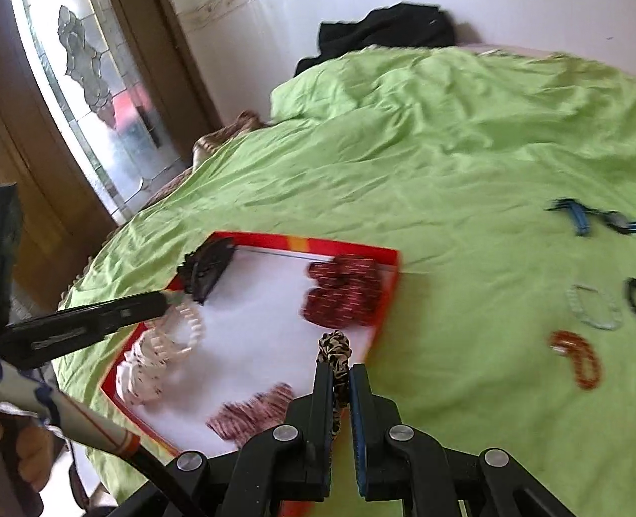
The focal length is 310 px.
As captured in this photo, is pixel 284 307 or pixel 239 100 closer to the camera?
pixel 284 307

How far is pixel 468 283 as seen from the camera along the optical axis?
276mm

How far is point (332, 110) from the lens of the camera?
1.979ft

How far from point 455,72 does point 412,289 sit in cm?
41.4

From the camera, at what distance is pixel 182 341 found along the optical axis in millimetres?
312

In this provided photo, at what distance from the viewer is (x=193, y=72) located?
0.999m

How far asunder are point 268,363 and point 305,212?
0.238 metres

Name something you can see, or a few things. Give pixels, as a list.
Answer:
- blue-strapped watch [611,219]
- leopard-print scrunchie [337,347]
- orange bead bracelet [577,356]
- clear bead bracelet [594,307]

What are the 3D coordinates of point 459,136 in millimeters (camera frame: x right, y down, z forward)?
(233, -213, 452)

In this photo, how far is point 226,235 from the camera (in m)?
0.410

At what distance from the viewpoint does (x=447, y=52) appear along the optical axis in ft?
1.479

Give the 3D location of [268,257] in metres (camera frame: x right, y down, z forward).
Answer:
(-0.061, -0.001, 0.376)

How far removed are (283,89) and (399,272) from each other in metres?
0.591

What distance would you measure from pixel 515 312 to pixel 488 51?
497 mm

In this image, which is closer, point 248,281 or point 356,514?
point 356,514

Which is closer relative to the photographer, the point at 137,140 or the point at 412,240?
the point at 412,240

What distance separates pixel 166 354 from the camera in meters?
0.268

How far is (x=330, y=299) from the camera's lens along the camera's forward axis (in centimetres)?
27.1
